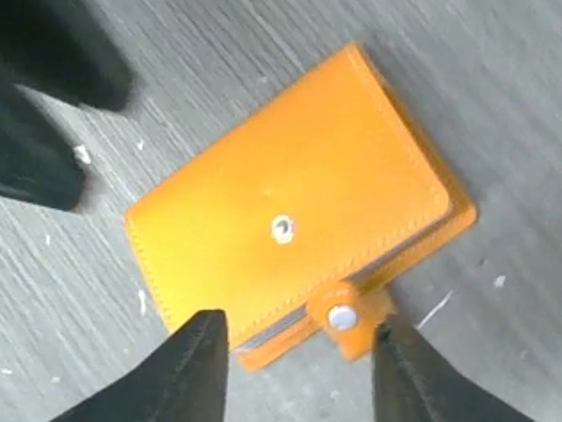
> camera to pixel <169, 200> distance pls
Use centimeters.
26.7 centimeters
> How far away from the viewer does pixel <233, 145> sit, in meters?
0.261 meters
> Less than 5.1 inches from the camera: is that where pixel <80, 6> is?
Nope
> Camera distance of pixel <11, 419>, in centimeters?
32.3 centimeters
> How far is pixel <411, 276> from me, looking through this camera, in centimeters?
27.3 centimeters
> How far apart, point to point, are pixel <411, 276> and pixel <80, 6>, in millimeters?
150 millimeters
